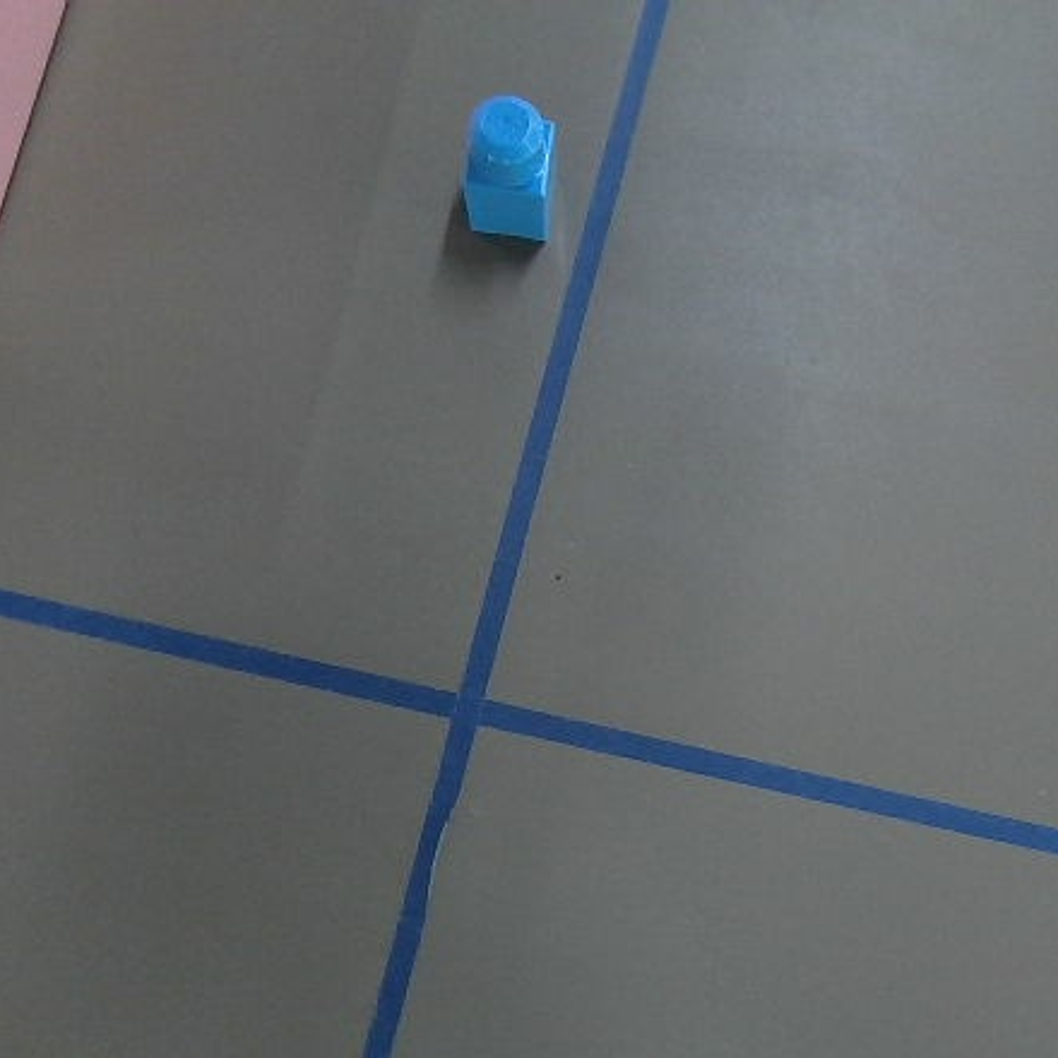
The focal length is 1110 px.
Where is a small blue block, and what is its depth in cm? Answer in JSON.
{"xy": [510, 145], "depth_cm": 40.1}
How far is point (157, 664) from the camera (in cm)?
41.2
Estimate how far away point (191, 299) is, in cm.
43.5
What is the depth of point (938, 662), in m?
0.444
